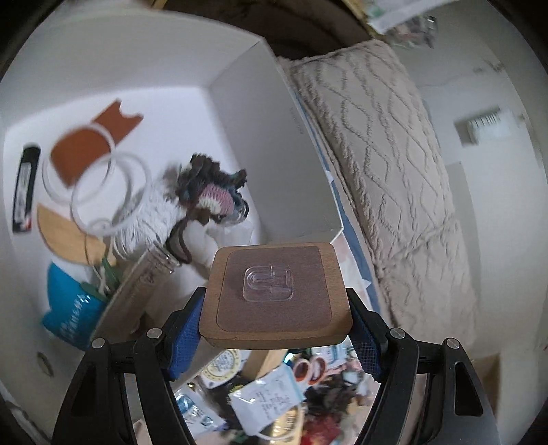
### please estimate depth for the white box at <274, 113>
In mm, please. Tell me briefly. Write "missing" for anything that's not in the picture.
The white box at <274, 113> appears at a camera distance of 212 millimetres.

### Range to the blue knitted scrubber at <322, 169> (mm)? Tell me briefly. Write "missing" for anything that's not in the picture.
missing

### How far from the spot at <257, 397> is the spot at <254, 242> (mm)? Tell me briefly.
The Euclidean distance from the spot at <254, 242> to the spot at <257, 397> measures 193 millimetres.

